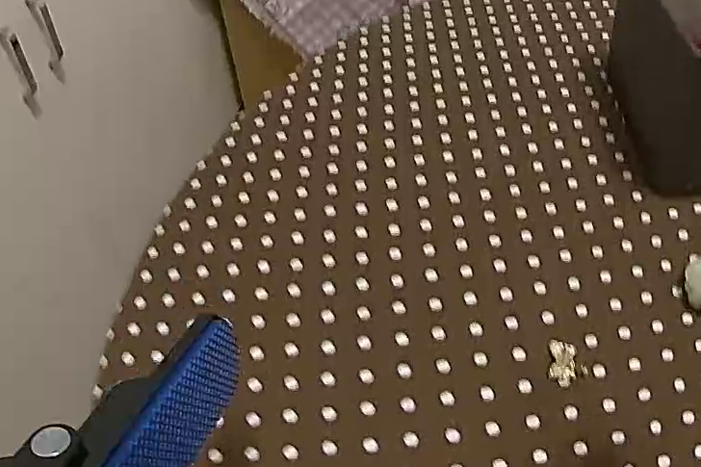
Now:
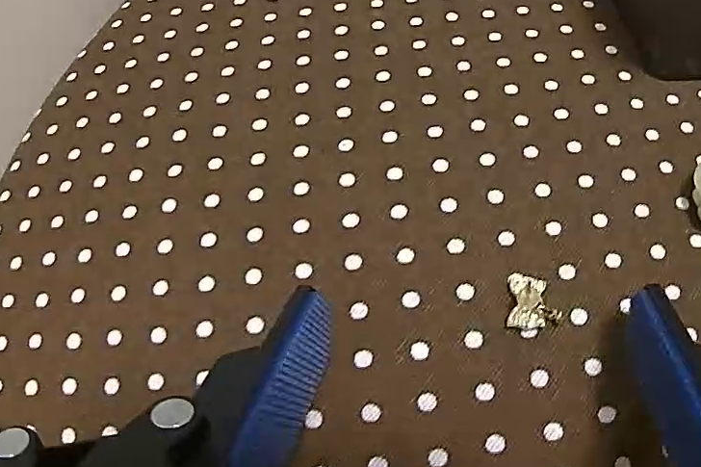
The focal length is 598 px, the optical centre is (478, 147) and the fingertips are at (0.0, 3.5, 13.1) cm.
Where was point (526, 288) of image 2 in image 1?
[562, 350]
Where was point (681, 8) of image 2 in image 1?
[678, 144]
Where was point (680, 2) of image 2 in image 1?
[678, 140]
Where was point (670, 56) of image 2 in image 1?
[672, 178]
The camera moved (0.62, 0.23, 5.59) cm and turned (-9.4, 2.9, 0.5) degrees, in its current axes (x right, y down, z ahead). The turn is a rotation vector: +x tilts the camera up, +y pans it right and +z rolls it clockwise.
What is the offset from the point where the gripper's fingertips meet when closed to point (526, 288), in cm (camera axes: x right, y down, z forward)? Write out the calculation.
In image 1: (562, 350)
Lens distortion: too large to triangulate
Estimated depth ≈ 12.7 cm
Right of the camera = (x − centre x) × depth ÷ focal length = (526 − 478) × 12.7 ÷ 598 = 1.0 cm
Down from the camera = (y − centre y) × depth ÷ focal length = (288 − 147) × 12.7 ÷ 598 = 3.0 cm
Offset = (right, down, depth) − fingertips = (1.0, 3.0, 12.7) − (0.0, 3.5, 13.1) = (1.0, -0.5, -0.4) cm
Between the fingers? yes
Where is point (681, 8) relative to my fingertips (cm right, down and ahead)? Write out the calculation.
In image 1: (678, 144)
Lens distortion: too large to triangulate
Estimated depth ≈ 15.8 cm
Right of the camera ≈ 5.7 cm
Down from the camera ≈ -3.9 cm
Offset = (right, down, depth) − fingertips = (5.7, -3.9, 15.8) − (0.0, 3.5, 13.1) = (5.7, -7.4, 2.7) cm
Between the fingers? no
